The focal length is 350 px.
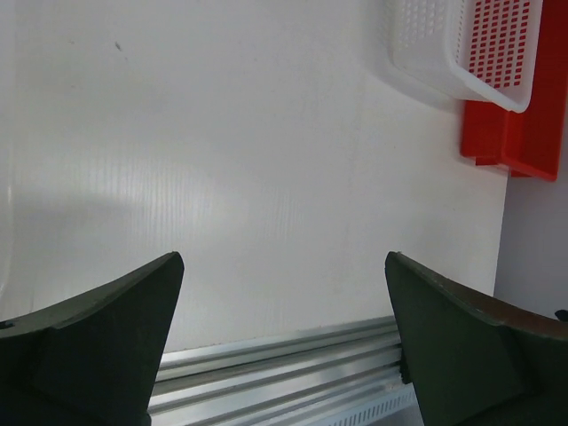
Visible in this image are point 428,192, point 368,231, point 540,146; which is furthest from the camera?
point 540,146

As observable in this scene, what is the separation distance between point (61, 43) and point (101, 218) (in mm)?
138

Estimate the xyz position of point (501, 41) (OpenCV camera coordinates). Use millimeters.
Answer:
(361, -296, 575)

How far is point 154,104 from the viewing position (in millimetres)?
309

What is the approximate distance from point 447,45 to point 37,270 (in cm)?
46.9

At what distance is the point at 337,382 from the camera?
488 mm

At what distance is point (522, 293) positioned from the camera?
797 millimetres

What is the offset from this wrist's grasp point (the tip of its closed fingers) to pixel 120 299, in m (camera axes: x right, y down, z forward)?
(-0.044, 0.005, -0.055)

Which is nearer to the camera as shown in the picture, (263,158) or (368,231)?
(263,158)

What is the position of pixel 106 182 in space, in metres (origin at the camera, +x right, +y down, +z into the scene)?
(-0.151, -0.030, 0.291)

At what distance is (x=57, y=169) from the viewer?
0.884 feet

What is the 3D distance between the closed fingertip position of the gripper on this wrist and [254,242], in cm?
23.7

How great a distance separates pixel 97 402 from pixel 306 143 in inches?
14.36

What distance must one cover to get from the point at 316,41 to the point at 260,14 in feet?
0.260

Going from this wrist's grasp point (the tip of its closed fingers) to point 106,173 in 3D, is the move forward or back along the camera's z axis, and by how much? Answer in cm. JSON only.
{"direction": "forward", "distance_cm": 14.1}

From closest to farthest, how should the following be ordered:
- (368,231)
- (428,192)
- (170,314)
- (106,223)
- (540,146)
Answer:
(170,314) < (106,223) < (368,231) < (428,192) < (540,146)

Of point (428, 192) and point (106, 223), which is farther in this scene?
point (428, 192)

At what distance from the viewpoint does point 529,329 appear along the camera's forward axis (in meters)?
0.066

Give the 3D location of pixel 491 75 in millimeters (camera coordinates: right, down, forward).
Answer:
(346, -241, 581)

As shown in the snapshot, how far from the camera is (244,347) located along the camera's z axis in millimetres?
389

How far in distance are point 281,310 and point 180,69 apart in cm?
28.0

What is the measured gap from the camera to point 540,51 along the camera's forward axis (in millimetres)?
775

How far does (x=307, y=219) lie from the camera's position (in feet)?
1.398

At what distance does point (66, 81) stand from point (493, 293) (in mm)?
866

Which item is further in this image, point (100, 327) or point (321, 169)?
point (321, 169)

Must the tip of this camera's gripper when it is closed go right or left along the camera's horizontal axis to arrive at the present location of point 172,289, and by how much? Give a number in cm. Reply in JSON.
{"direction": "left", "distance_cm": 4.3}

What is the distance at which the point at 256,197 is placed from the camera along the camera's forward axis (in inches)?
14.96
